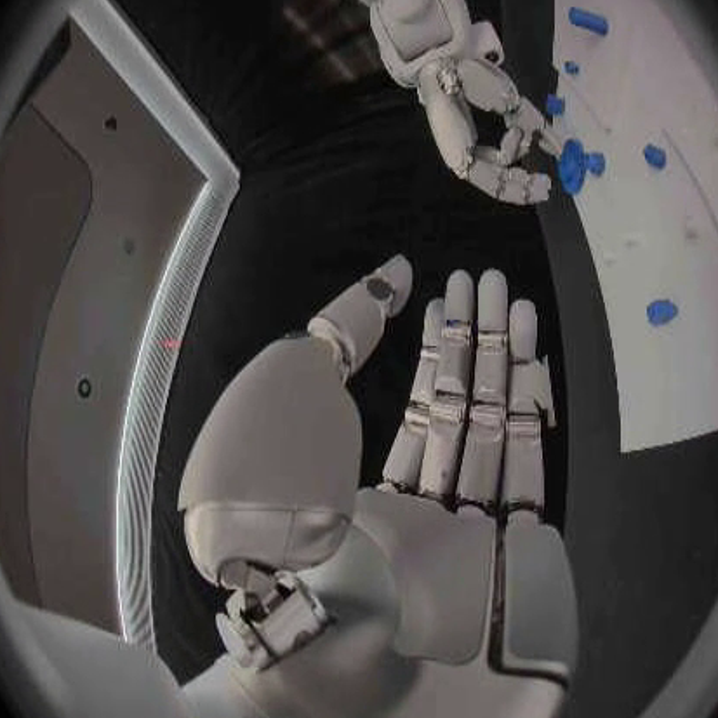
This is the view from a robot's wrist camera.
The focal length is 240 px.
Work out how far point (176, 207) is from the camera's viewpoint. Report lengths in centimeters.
121
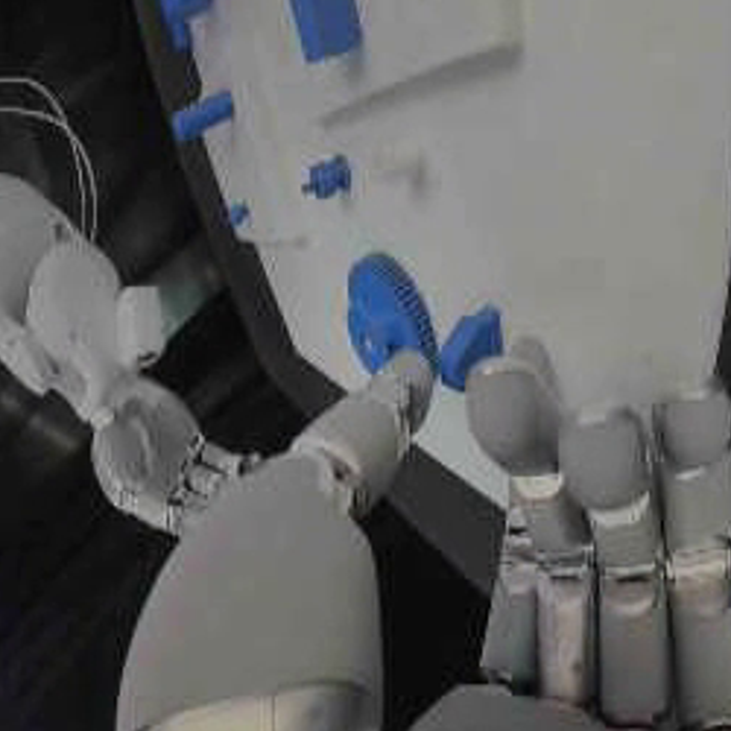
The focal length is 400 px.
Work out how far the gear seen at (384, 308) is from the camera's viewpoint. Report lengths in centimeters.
18
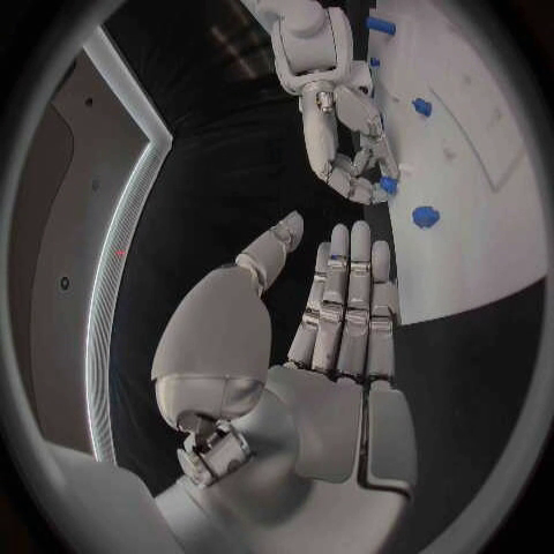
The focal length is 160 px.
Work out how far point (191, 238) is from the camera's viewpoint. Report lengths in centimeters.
88
